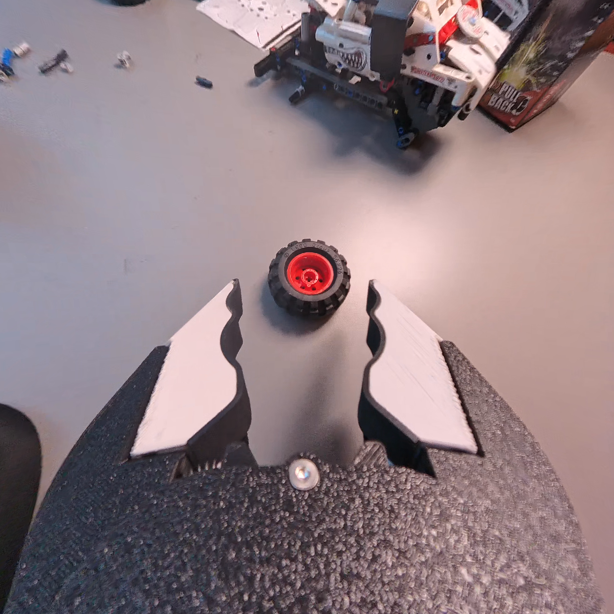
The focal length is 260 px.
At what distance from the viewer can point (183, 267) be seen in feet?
0.627

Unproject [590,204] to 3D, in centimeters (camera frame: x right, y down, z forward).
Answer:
(25.8, -9.3, 23.7)

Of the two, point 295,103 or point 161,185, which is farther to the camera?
point 295,103

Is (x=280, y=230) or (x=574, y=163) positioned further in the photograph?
(x=574, y=163)

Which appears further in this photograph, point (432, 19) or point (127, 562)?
point (432, 19)

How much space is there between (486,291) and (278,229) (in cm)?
17.0

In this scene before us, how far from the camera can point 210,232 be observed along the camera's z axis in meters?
0.202

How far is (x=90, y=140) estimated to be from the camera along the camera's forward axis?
0.731ft

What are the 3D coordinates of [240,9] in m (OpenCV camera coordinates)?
(-0.076, -0.337, 0.293)

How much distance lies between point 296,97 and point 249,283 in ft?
0.652

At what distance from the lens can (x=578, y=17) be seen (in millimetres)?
192

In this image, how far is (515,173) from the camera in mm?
244

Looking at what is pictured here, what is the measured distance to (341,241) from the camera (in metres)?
0.208

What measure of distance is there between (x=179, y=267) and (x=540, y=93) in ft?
1.123

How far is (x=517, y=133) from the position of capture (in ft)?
0.862

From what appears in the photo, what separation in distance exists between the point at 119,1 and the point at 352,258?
388 millimetres

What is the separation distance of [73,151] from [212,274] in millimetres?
169

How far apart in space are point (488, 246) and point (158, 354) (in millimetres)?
246

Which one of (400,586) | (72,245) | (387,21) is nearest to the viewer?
(400,586)

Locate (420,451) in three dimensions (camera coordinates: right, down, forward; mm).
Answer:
(27, 34, 61)

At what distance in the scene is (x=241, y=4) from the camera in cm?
29.6

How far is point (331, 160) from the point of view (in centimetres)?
23.5

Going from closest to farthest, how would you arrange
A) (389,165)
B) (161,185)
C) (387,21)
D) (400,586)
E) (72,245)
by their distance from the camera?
1. (400,586)
2. (387,21)
3. (72,245)
4. (161,185)
5. (389,165)
